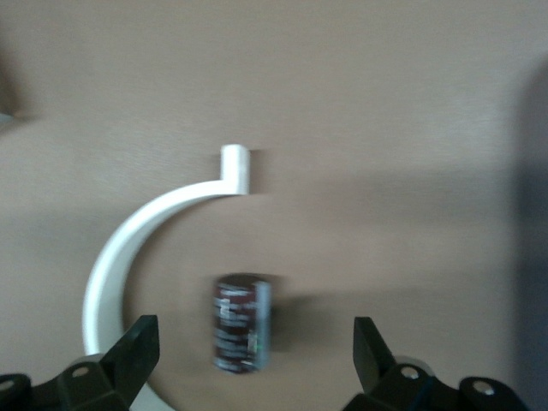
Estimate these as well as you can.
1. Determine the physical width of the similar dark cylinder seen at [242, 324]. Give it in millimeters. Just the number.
29
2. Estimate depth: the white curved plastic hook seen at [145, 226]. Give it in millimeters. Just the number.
179
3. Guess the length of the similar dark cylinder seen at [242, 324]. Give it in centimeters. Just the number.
5.1
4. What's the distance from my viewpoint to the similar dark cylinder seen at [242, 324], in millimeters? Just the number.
169
